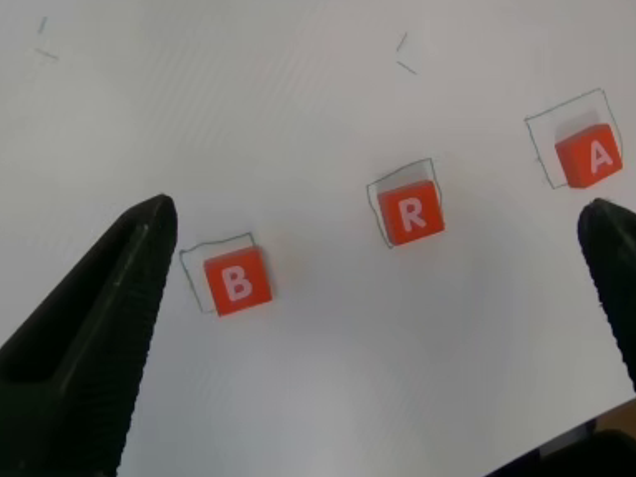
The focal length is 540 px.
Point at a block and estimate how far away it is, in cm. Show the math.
Location: (591, 160)
Edges: (561, 165), (616, 147)
Size in the image = sqrt((616 - 561)**2 + (165 - 147)**2) = 58 px
Actual size ~ 3.3 cm
Depth = focal length * actual size / size in the image = 540 * 3.3 / 58 = 30.7 cm
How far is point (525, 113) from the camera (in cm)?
32.0
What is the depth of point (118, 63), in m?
0.269
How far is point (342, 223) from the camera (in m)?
0.304
